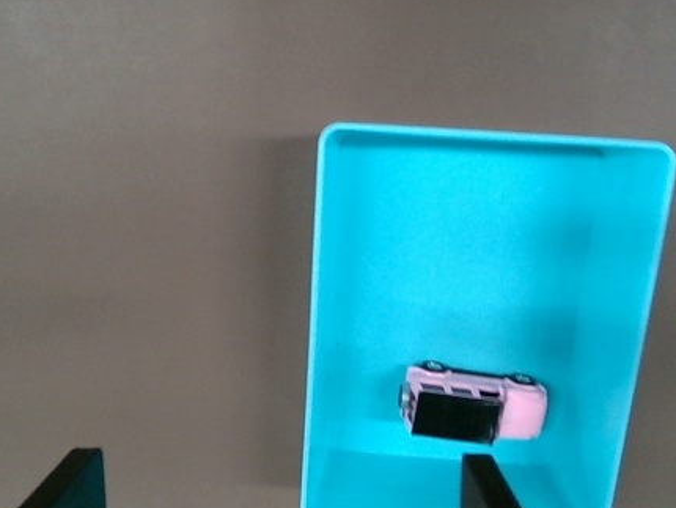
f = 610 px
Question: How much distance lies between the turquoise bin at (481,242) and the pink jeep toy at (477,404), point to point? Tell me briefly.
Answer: It's about 13.7 centimetres.

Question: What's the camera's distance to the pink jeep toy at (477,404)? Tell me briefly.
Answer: Maybe 51.0 centimetres.

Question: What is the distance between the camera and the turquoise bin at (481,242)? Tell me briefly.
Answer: It's roughly 52.9 centimetres from the lens.

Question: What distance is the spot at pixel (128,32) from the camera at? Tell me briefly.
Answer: Roughly 50.1 centimetres.

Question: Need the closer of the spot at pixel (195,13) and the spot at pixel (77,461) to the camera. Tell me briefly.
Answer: That would be the spot at pixel (77,461).

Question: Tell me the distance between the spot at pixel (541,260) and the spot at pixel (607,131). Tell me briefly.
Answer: Approximately 12.0 centimetres.

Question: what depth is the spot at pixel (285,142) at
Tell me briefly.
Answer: Depth: 51.8 centimetres.

